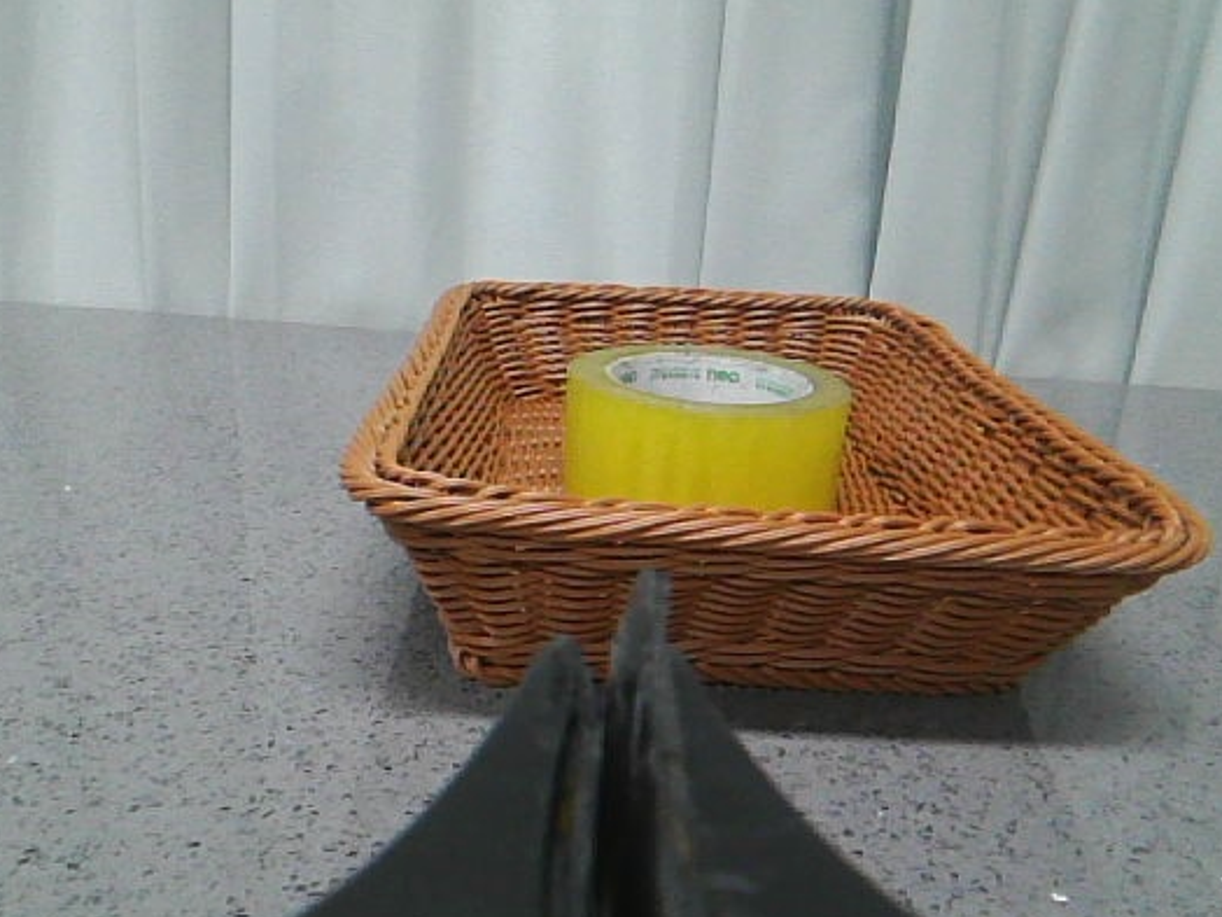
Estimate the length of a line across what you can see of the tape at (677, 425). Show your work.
Real size ≈ 10.3 cm
Edge pixels: (567, 417), (842, 434)
Size in the image = √((842 - 567)² + (434 - 417)²) = 276 px
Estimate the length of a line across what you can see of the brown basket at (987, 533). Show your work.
Real size ≈ 23.9 cm
Edge pixels: (343, 479), (1175, 497)
Size in the image = √((1175 - 343)² + (497 - 479)²) = 832 px
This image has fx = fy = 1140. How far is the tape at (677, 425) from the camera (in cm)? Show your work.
Distance = focal length · real size / size in the image = 1140 · 10.3 / 276 = 42.5 cm
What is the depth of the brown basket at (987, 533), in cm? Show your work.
Distance = focal length · real size / size in the image = 1140 · 23.9 / 832 = 32.7 cm
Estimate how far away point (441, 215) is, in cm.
76.0
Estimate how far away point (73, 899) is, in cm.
24.1
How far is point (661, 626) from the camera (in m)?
0.119
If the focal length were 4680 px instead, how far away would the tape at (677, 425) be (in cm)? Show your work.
Distance = focal length · real size / size in the image = 4680 · 10.3 / 276 = 174.7 cm
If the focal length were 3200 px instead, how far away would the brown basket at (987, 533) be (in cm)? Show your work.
Distance = focal length · real size / size in the image = 3200 · 23.9 / 832 = 91.9 cm
